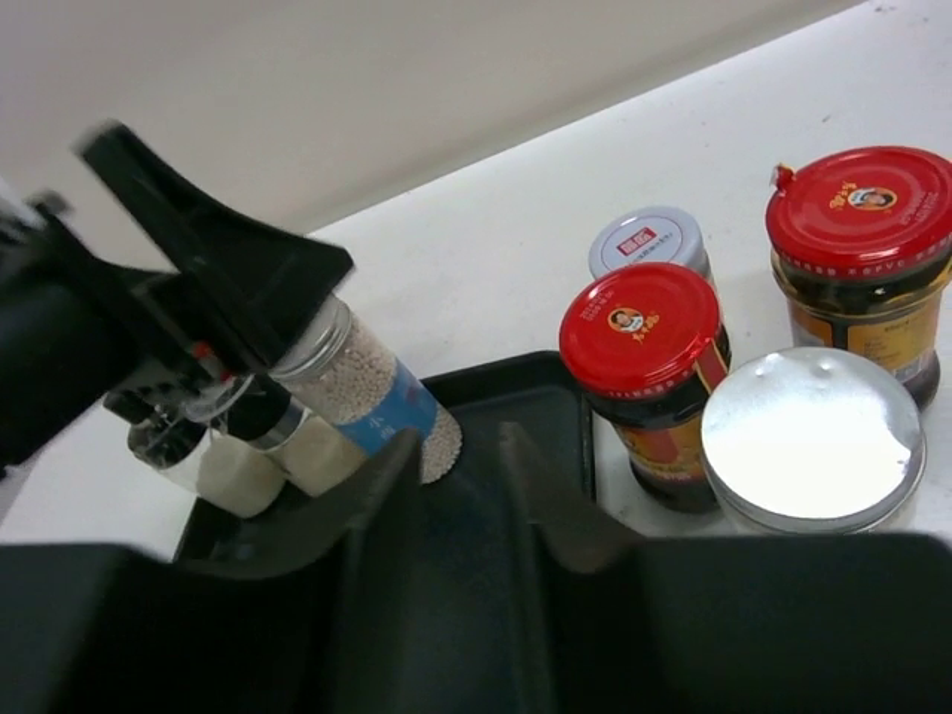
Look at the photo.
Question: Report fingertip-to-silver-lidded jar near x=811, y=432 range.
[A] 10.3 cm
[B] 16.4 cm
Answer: A

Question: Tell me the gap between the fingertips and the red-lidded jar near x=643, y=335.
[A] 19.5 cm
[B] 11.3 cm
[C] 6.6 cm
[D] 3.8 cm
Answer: B

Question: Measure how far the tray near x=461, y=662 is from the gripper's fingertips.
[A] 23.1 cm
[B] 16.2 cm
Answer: A

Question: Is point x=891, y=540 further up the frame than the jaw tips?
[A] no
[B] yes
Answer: A

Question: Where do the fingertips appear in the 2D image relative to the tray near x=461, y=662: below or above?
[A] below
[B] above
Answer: B

